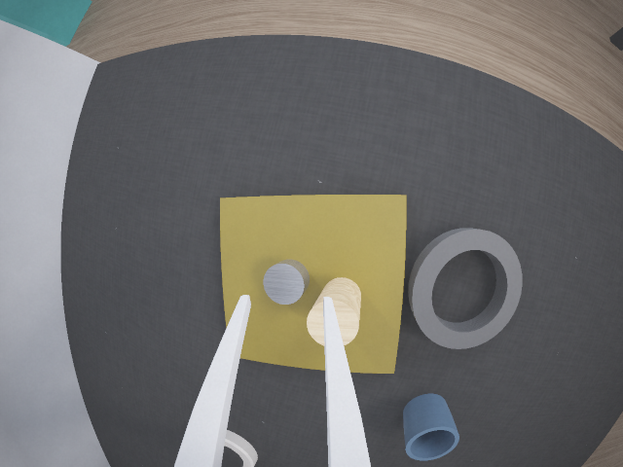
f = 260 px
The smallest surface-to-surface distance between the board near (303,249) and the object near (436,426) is 0.05 m.
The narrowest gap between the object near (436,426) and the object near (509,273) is 0.07 m.
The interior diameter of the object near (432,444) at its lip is 0.05 m.
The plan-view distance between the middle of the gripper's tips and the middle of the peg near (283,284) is 0.04 m.
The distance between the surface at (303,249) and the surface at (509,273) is 0.19 m.
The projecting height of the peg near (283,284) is 0.02 m.
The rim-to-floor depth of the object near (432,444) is 0.05 m.
